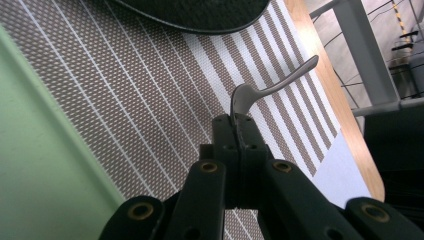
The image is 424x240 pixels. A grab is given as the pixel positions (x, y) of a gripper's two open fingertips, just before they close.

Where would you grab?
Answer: [[276, 66], [288, 98]]

